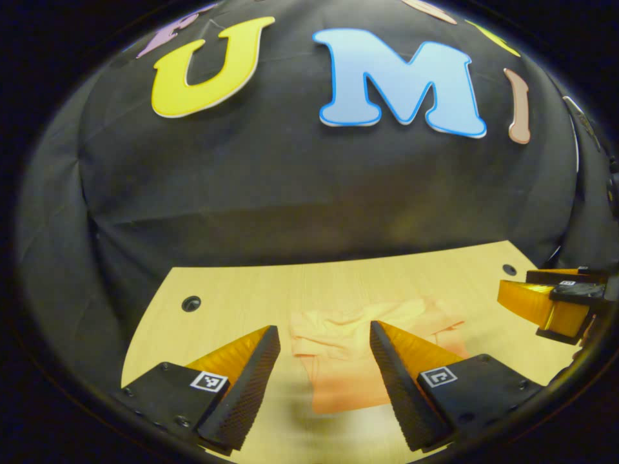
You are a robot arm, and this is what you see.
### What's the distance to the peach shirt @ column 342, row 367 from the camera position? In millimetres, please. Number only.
307

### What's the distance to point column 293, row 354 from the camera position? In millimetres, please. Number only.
346

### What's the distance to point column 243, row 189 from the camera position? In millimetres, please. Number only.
514

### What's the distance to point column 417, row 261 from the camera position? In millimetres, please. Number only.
551

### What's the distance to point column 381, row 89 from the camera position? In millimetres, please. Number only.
343

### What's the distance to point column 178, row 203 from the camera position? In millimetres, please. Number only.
529

